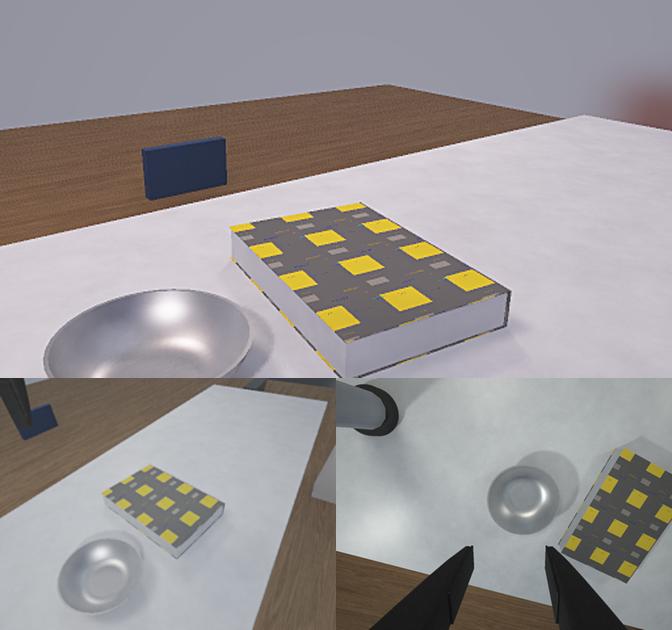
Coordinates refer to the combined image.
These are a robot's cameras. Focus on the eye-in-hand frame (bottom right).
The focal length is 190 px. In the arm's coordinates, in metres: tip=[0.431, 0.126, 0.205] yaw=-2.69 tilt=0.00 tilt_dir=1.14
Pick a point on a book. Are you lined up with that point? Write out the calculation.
Book: pixel (623, 514)
Where the gripper would land: (517, 481)
Offset right in the image ~ 0.211 m
Offset up in the image ~ -0.061 m
Image right, in the arm's axes = (cos(yaw), sin(yaw)) = (cos(-2.69), sin(-2.69)) = (-0.900, -0.436)
Image up, in the arm's axes = (-sin(yaw), cos(yaw)) = (0.436, -0.900)
Move = offset right * image right + offset up * image up = 0.211 * (-0.900, -0.436) + (-0.061) * (0.436, -0.900) = (-0.216, -0.037) m
Target = tip + move = (0.431, 0.126) + (-0.216, -0.037) = (0.215, 0.089) m
Distance to move = sqrt((-0.216)**2 + (-0.037)**2) = 0.219 m
Lined up (within 0.02 m)? 0.219 >= 0.02, so no
